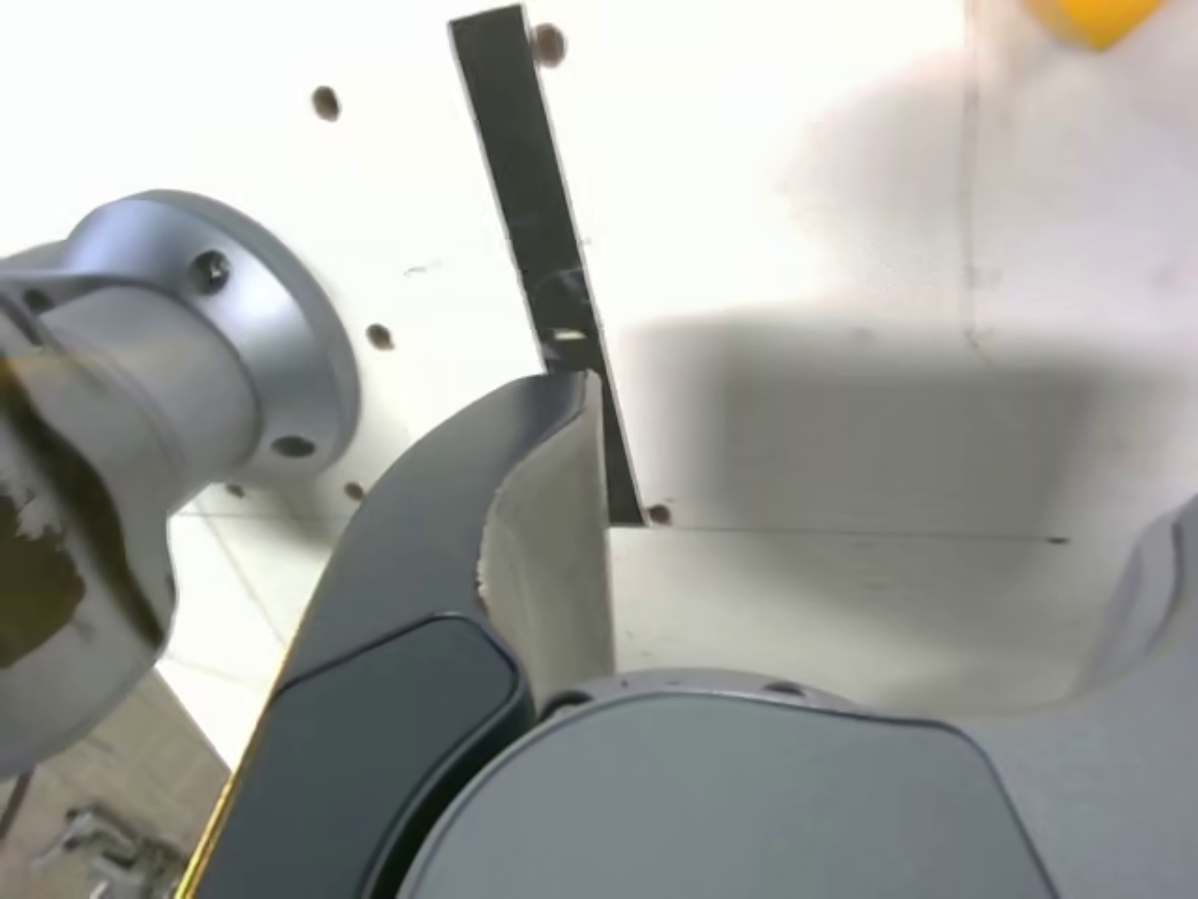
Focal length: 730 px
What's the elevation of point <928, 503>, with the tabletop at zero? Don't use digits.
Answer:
Zero inches
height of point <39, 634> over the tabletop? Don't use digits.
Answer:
Four inches
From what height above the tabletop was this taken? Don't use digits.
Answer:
Seven inches
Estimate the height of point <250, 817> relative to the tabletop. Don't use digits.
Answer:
Six inches
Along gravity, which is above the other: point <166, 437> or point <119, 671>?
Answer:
Point <119, 671>
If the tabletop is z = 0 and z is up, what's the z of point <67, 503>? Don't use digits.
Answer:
Three inches
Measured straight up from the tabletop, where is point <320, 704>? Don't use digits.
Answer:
Six inches
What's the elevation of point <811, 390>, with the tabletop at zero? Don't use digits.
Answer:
Zero inches
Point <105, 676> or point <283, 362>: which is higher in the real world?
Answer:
Point <105, 676>
